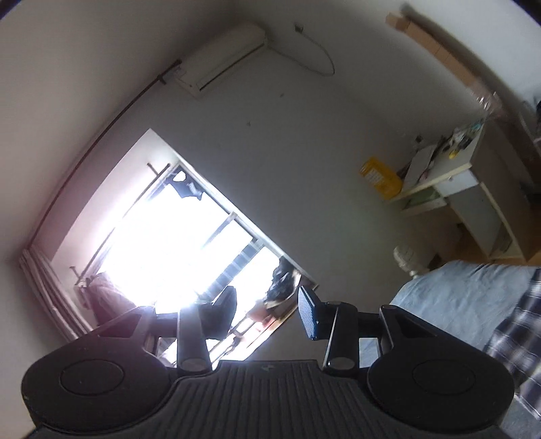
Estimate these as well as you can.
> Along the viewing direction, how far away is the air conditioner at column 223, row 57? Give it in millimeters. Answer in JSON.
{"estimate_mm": 1600}
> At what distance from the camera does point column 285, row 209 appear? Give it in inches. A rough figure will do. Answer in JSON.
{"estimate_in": 65}
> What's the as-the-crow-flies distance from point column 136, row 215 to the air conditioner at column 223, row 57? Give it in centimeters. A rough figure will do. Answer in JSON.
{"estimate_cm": 165}
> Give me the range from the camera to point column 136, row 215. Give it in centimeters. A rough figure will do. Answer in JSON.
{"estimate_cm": 224}
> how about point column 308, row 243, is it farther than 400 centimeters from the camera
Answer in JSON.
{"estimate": false}
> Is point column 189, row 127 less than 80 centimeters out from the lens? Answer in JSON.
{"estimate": false}
